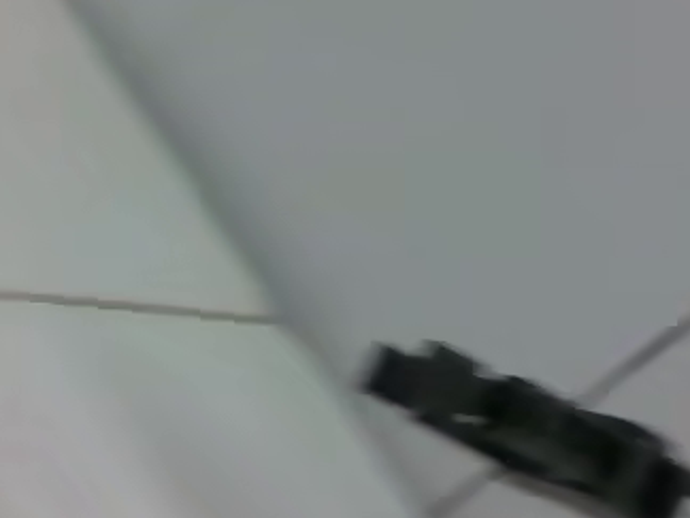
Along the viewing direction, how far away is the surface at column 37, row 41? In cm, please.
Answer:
83.9
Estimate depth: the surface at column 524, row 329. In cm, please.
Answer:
80.7
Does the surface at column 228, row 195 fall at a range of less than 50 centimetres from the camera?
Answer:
No.
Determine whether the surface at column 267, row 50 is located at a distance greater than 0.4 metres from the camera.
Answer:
Yes.
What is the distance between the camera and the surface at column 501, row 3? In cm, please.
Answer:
81.6
